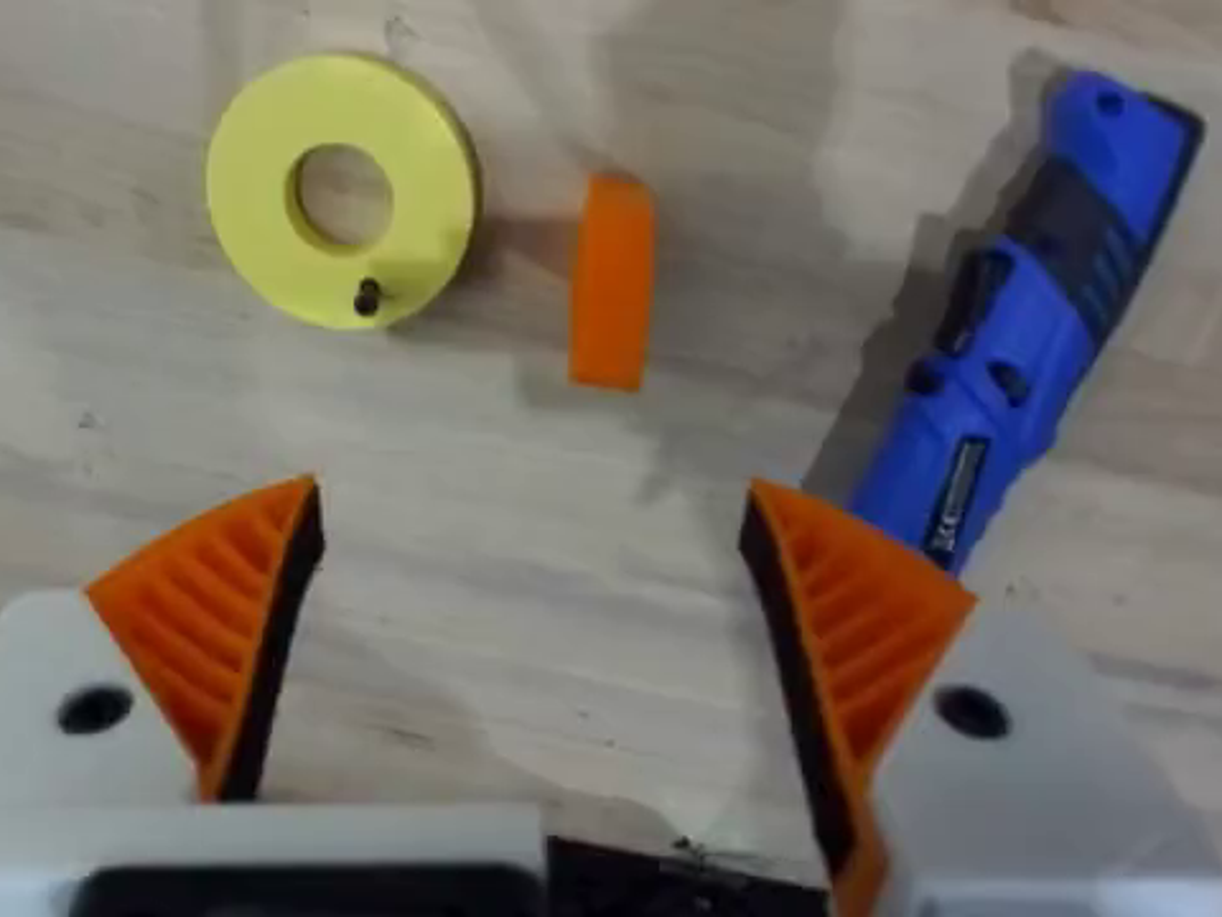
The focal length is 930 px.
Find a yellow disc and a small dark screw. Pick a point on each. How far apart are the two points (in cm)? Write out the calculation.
Yellow disc: pixel (347, 100), depth ~ 29.4 cm
Small dark screw: pixel (370, 294), depth ~ 31.4 cm
Gap in the image plane ~ 5.8 cm
Depth gap = 31.4 - 29.4 = 2.0 cm
Straight-line distance = sqrt(gap in the image plane**2 + depth gap**2) = sqrt(5.8**2 + 2.0**2) = 6.1 cm
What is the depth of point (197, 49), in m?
0.304
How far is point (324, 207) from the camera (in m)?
0.323
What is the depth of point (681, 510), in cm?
36.9
